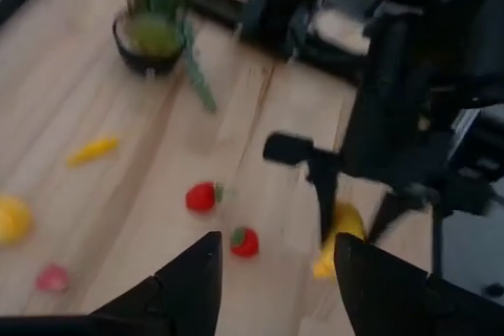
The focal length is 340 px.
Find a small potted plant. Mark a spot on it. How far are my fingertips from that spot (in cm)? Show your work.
Where the fingertips would meet: pixel (279, 251), depth ~ 11.0 cm
Small potted plant: pixel (153, 35), depth ~ 47.0 cm
Forward = object depth - fingertip depth = 47.0 - 11.0 = 36.0 cm
Right of the fingertips ~ -14.1 cm
Down from the fingertips ~ -23.8 cm
Total distance = sqrt(forward**2 + right**2 + down**2) = sqrt(36.0**2 + (-14.1)**2 + (-23.8)**2) = 45.4 cm
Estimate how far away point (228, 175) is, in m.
0.493
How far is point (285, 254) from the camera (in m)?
0.467
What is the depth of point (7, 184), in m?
0.401
